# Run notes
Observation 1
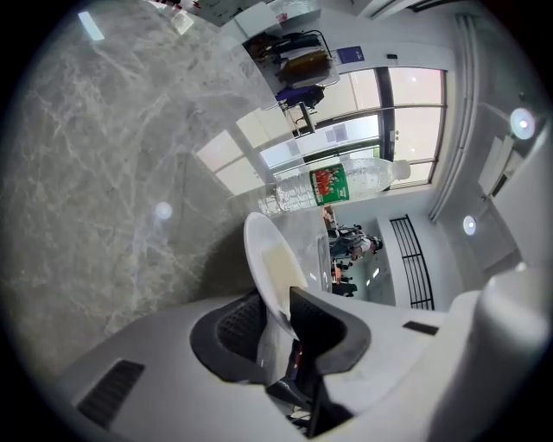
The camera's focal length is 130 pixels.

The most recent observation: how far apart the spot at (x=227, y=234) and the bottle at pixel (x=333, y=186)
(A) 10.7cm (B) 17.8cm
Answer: B
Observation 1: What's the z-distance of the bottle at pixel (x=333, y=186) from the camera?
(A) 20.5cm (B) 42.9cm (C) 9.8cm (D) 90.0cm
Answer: A
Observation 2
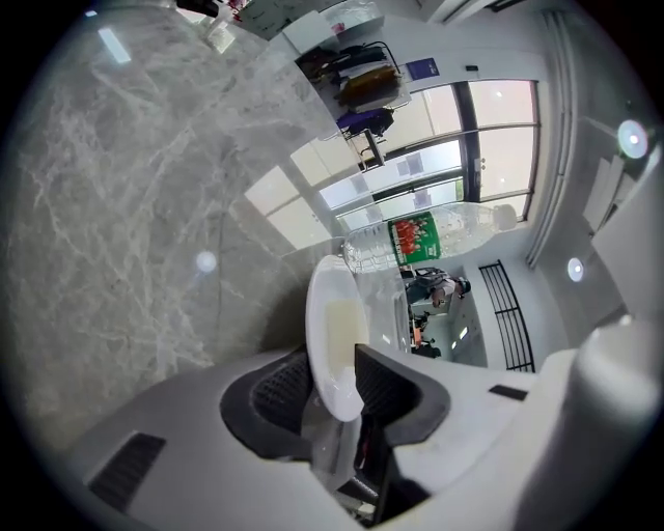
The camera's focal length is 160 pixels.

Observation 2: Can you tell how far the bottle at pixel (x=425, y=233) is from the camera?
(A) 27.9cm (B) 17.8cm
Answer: B
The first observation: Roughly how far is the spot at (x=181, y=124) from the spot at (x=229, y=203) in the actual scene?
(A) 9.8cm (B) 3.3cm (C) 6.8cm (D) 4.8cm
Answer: A
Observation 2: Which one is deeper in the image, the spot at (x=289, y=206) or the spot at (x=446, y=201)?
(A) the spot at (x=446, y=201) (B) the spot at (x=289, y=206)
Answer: A
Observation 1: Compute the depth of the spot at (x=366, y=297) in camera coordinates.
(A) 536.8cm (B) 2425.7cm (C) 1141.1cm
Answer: A
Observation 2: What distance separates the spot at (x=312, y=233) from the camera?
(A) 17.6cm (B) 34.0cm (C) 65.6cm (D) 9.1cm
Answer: A
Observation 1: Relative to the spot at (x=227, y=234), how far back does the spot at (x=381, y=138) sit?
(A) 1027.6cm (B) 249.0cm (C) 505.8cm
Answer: B
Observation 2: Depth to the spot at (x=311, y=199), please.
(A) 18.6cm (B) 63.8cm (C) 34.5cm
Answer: A
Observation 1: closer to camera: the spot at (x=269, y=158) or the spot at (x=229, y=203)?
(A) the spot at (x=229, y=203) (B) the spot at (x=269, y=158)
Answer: A
